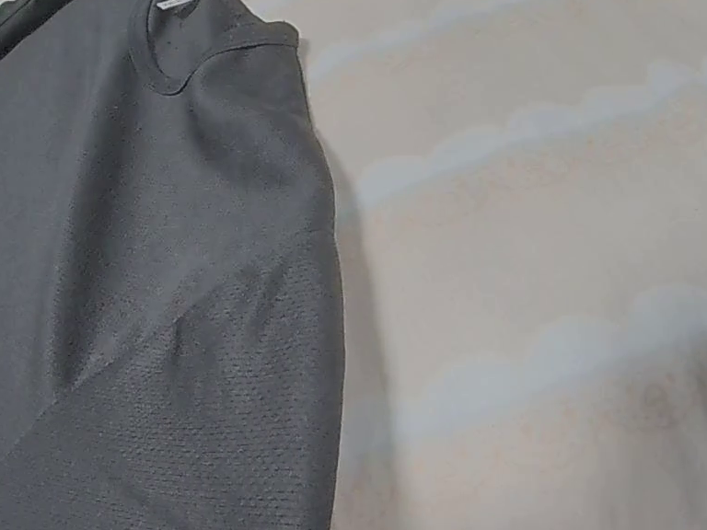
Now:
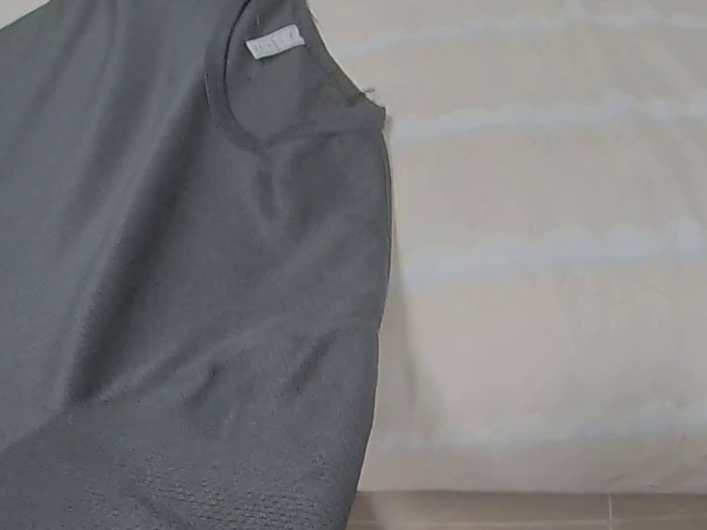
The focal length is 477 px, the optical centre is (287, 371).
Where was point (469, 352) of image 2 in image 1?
[549, 514]
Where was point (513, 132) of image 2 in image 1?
[540, 147]
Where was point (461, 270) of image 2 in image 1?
[517, 387]
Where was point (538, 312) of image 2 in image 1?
[644, 431]
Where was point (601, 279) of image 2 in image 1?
out of view
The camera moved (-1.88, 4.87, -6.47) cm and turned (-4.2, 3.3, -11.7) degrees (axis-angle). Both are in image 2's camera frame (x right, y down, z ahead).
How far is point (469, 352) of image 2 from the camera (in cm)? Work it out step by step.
Match in image 1: (549, 514)
Lens distortion: too large to triangulate
Depth by eye ≈ 18.3 cm
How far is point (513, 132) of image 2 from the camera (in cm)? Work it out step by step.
Match in image 1: (540, 147)
Lens distortion: too large to triangulate
Depth by eye ≈ 20.0 cm
